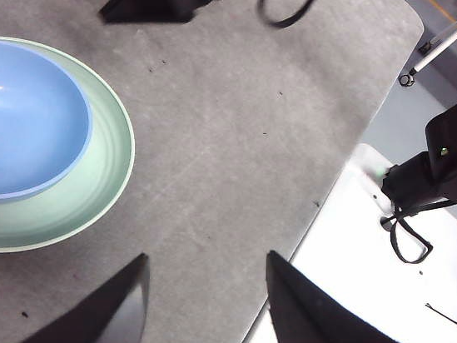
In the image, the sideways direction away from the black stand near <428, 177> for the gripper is left.
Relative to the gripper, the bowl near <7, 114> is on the left.
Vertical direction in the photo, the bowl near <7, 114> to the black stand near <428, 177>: down.
